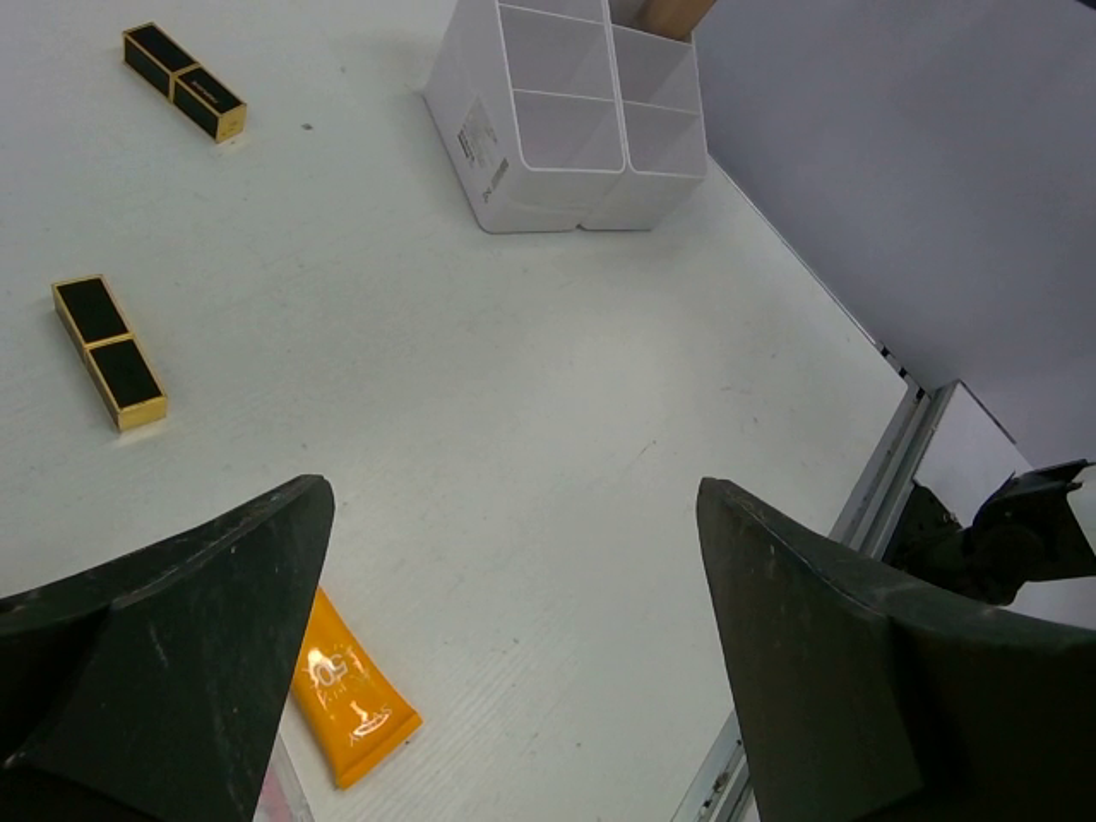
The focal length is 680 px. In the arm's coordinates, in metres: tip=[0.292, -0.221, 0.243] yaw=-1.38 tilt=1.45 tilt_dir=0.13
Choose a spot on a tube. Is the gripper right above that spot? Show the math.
Tube: pixel (351, 694)
Spot straight below the gripper: (315, 663)
Gap right in the image ≈ 0.019 m
Gap up in the image ≈ -0.012 m
Image right, in the arm's axes = (cos(yaw), sin(yaw)) = (cos(-1.38), sin(-1.38)) = (0.190, -0.982)
Image up, in the arm's axes = (-sin(yaw), cos(yaw)) = (0.982, 0.190)
Move = gap right · image right + gap up · image up = 0.019 · (0.190, -0.982) + (-0.012) · (0.982, 0.190) = (-0.008, -0.021) m
Target = tip + move = (0.292, -0.221) + (-0.008, -0.021) = (0.284, -0.242) m
Length of the move = √((-0.008)² + (-0.021)²) = 0.022 m
Lined up (within 0.02 m)? 0.022 ≥ 0.02, so no
